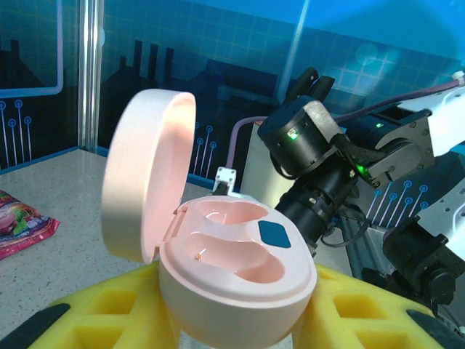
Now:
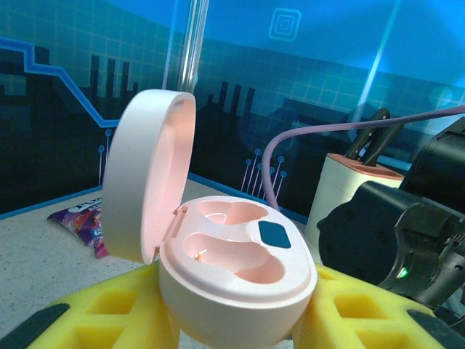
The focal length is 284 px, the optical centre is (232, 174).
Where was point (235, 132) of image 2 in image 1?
hidden
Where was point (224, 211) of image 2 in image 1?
moved
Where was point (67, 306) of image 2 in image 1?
on the gripper
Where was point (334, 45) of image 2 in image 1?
out of view
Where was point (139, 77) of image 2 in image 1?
[19, 33]
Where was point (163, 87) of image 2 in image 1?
[60, 48]
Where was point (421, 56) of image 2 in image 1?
[347, 9]
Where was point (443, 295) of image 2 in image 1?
hidden
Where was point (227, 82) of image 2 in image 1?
[141, 41]
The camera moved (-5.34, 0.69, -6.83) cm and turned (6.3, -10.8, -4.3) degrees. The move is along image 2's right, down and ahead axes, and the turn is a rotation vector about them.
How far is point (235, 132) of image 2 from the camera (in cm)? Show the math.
Same point in image 1: hidden, so can't triangulate
Depth ≈ 85.4 cm
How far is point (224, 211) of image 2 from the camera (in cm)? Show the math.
Same point in image 1: it moved, so can't triangulate
Depth ≈ 9.9 cm
